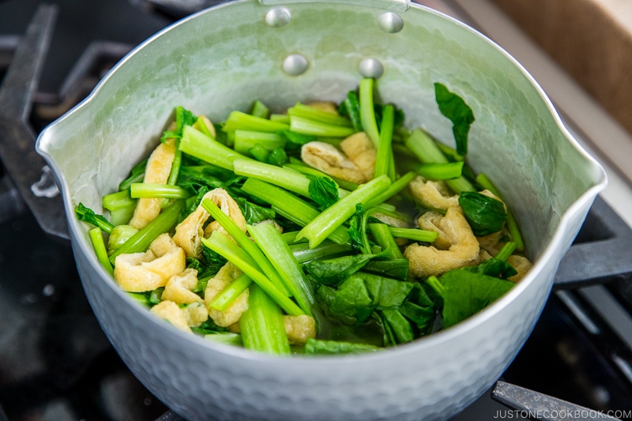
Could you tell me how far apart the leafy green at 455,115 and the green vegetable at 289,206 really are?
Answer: Roughly 7.6 cm
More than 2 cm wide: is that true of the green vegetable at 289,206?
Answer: No
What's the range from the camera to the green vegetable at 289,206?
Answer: Roughly 33.8 cm
